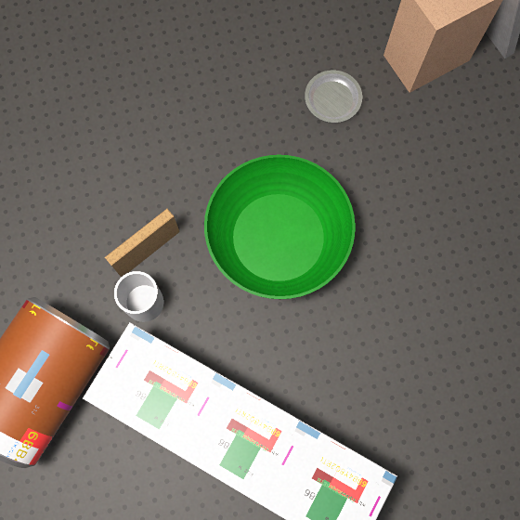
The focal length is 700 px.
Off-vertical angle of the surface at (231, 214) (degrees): 40
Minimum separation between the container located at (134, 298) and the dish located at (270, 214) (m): 0.049
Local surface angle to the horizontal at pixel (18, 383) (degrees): 7
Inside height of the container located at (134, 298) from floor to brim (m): 0.041
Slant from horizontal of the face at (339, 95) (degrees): 0
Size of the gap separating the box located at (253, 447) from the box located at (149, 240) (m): 0.052
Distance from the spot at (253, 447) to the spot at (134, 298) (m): 0.168
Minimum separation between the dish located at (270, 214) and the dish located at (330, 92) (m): 0.059
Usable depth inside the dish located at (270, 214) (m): 0.034
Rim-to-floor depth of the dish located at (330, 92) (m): 0.006
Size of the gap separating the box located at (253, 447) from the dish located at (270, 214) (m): 0.067
